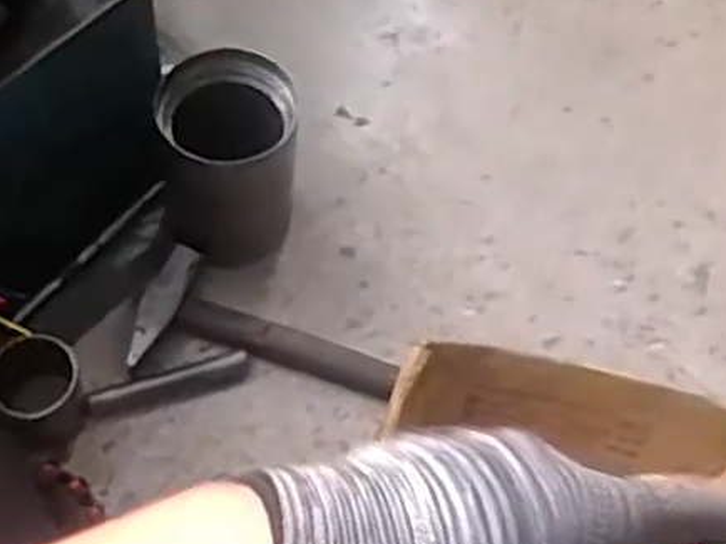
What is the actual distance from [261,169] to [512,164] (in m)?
0.279

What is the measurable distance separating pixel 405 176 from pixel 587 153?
0.191 metres

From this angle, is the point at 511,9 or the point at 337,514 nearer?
the point at 337,514

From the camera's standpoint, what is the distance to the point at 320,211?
3.206 ft

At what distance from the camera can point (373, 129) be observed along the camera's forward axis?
1.027m

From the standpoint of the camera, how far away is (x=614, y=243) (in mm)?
996

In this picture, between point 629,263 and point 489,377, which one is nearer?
point 489,377

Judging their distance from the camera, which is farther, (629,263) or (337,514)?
(629,263)

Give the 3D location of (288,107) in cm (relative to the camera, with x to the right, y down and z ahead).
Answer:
(-6.4, -13.9, 84.8)

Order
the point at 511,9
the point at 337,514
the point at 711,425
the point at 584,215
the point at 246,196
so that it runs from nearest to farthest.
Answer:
1. the point at 337,514
2. the point at 711,425
3. the point at 246,196
4. the point at 584,215
5. the point at 511,9

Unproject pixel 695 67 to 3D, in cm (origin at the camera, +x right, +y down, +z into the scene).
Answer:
(35.0, -21.9, 111.5)

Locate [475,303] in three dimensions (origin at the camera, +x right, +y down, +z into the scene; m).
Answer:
(0.102, 0.028, 0.952)

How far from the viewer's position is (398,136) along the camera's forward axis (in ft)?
3.391

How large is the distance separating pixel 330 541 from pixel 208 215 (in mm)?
656

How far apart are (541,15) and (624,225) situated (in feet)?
0.892

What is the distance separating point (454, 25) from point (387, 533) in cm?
89.0

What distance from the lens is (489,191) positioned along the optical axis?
101.7cm

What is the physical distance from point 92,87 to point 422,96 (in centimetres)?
40.0

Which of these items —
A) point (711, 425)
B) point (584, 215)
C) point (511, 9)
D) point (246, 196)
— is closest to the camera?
point (711, 425)

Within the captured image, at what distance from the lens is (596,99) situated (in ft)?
3.561

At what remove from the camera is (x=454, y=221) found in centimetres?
99.3

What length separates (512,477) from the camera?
0.320 metres

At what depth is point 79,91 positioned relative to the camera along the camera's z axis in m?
0.768
